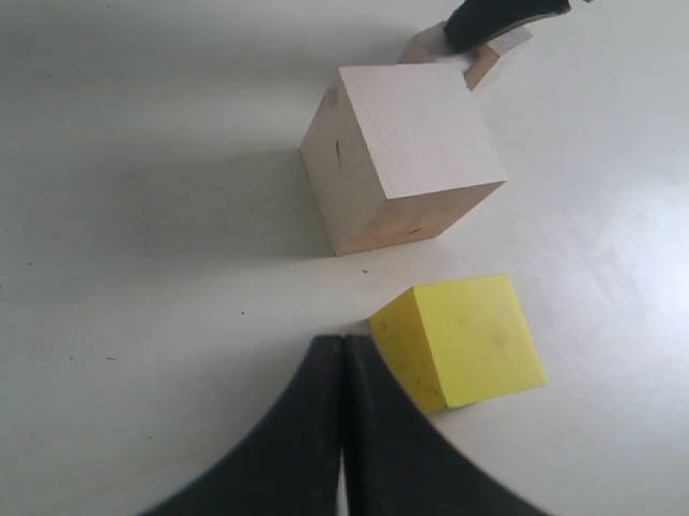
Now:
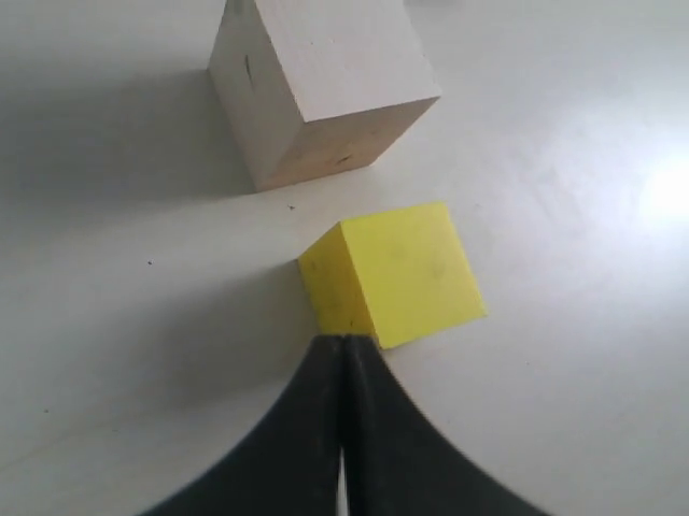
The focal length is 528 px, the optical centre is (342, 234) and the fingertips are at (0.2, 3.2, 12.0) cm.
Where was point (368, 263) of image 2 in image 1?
[437, 326]
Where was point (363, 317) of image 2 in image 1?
[430, 376]
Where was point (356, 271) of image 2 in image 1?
[426, 332]
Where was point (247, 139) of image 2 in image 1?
[330, 210]
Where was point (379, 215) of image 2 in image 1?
[447, 283]
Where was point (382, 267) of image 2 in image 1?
[449, 330]
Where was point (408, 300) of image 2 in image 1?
[473, 364]
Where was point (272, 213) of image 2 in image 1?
[348, 275]
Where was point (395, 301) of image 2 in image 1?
[461, 363]
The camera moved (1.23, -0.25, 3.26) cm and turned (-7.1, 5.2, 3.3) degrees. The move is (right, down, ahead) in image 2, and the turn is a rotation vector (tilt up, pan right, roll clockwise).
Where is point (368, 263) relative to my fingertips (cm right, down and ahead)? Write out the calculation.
Same point in image 1: (437, 326)
Lens distortion: small
Without the rotation = (437, 326) rotated by (7.1, -5.2, -3.3) degrees = (390, 255)
Parallax in x = 390 - 368 = 22 px
Pixels from centre = 390 - 342 = 48 px
Depth = (focal length * move right - pixels from centre * move ahead) / parallax = (528 * 1.23 - 48 * 3.26) / 22 = (649.44 - 156.48) / 22 = 492.96 / 22 = 22.4 cm
Right of the camera = (x - centre x) * depth / focal length = (368 - 342) * 22.4 / 528 = 1.1 cm
Down from the camera = (y - centre y) * depth / focal length = (263 - 234) * 22.4 / 528 = 1.2 cm
From the fingertips = (right, down, depth) - fingertips = (1.1, 1.2, 22.4) - (0.2, 3.2, 12.0) = (0.9, -2.0, 10.4) cm
Between the fingers? no
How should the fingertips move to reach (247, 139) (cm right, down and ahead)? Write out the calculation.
Same point in image 1: (330, 210)
Lens distortion: small
Without the rotation = (330, 210) rotated by (7.1, -5.2, -3.3) degrees = (278, 145)
Parallax in x = 278 - 247 = 31 px
Pixels from centre = 278 - 342 = -64 px
Depth = (focal length * move right - pixels from centre * move ahead) / parallax = (528 * 1.23 - (-64) * 3.26) / 31 = (649.44 - (-208.64)) / 31 = 858.08 / 31 = 27.7 cm
Right of the camera = (x - centre x) * depth / focal length = (247 - 342) * 27.7 / 528 = -5.0 cm
Down from the camera = (y - centre y) * depth / focal length = (139 - 234) * 27.7 / 528 = -5.0 cm
From the fingertips = (right, down, depth) - fingertips = (-5.0, -5.0, 27.7) - (0.2, 3.2, 12.0) = (-5.2, -8.2, 15.7) cm
Between the fingers? no
